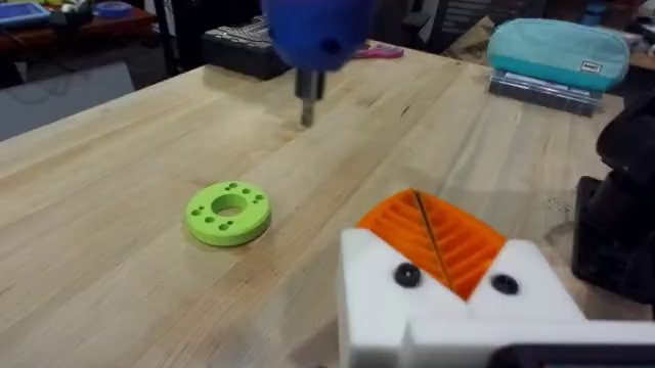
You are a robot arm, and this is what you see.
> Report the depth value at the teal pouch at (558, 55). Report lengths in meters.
0.695 m.
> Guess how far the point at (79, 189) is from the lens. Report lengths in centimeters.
44.2 cm.
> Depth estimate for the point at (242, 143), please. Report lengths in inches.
21.4 in.
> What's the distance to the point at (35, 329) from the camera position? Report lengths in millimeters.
302 mm.
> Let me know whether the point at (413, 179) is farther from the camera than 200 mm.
Yes.
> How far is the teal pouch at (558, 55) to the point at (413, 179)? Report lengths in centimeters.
44.1 cm.
